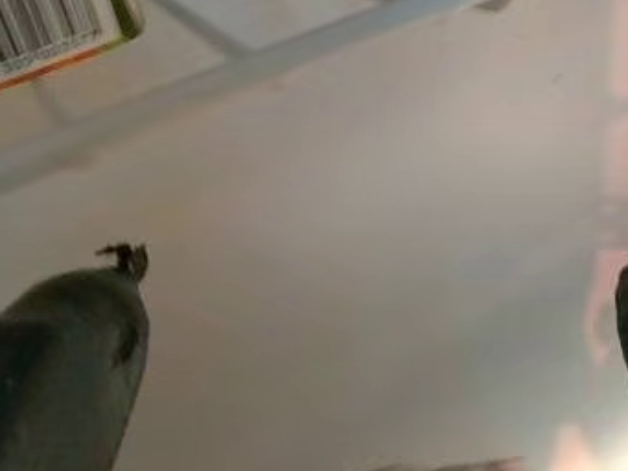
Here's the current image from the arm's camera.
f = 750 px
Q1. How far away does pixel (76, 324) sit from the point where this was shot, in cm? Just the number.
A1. 8.0

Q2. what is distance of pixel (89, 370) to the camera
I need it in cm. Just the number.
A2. 8.0

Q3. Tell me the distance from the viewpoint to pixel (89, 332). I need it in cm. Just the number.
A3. 8.2

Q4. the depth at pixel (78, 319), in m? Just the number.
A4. 0.081

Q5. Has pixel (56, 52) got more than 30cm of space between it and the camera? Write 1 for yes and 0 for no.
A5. 0

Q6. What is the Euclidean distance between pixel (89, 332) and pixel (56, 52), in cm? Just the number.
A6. 6.3

